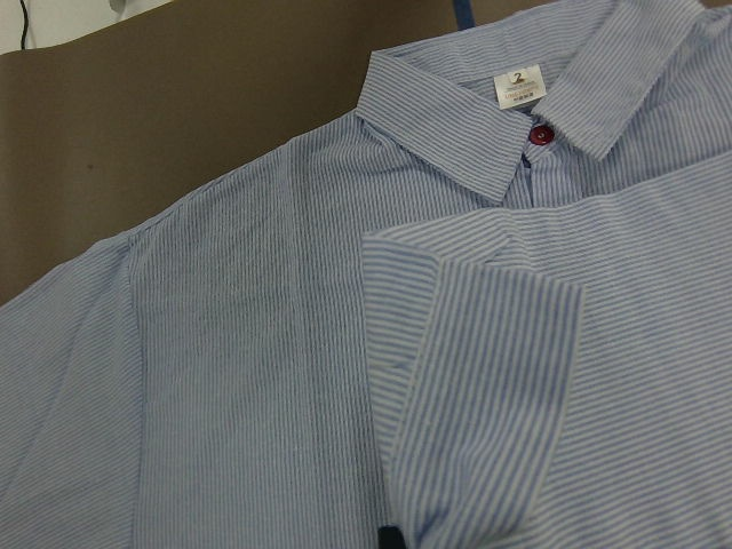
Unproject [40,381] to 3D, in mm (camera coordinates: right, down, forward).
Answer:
(-217, 72, 350)

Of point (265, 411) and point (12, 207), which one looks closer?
point (265, 411)

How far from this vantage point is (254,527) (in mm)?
287

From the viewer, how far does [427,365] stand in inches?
7.48

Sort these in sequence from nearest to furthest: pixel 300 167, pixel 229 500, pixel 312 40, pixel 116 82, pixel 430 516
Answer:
1. pixel 430 516
2. pixel 229 500
3. pixel 300 167
4. pixel 312 40
5. pixel 116 82

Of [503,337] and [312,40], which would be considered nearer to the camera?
[503,337]

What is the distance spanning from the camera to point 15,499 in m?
0.34

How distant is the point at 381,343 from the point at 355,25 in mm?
239

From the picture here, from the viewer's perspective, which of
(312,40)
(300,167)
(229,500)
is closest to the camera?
(229,500)

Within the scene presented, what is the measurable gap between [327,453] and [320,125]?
19.9cm

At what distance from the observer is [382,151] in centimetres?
31.3

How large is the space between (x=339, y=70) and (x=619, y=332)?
22.9 cm

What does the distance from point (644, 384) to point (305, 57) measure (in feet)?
0.92

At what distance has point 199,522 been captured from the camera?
0.30m

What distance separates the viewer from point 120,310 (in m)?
0.34

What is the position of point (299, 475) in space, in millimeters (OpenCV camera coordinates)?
(-37, 110, 286)

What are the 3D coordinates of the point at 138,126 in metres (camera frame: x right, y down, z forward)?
(-0.163, -0.105, 0.378)

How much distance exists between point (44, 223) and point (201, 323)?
0.517 ft

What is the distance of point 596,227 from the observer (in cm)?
27.4

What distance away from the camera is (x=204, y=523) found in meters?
0.30

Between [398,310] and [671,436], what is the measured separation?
147 millimetres

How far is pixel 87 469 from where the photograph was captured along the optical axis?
0.33 m

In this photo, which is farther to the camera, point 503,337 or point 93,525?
point 93,525
